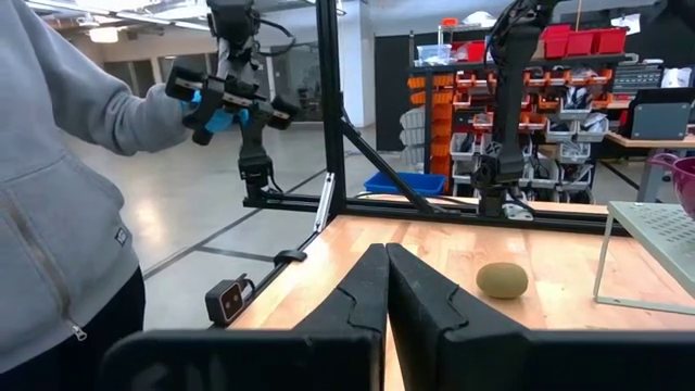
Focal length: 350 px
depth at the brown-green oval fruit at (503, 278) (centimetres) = 50.8
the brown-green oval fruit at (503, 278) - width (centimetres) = 7.0
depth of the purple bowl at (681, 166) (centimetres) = 36.5
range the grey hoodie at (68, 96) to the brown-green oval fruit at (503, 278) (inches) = 27.3
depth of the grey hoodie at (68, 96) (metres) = 0.512
